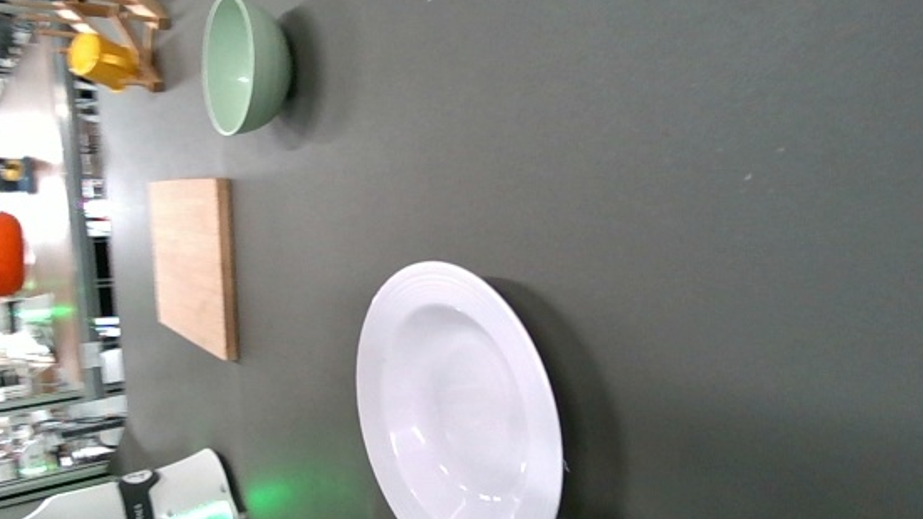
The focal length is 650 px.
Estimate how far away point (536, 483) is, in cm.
37.9
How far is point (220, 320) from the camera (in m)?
0.847
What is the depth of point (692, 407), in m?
0.322
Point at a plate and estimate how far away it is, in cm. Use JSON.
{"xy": [454, 399], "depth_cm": 46.5}
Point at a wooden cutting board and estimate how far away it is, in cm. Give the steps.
Position in the image: (190, 210)
Edges: (189, 179), (197, 343)
Span in pixels = √((197 - 189)² + (343 - 179)²) = 164 px
Actual span ≈ 23.3 cm
Distance from the camera = focal length × actual span / span in pixels = 650 × 23.3 / 164 = 92.3 cm
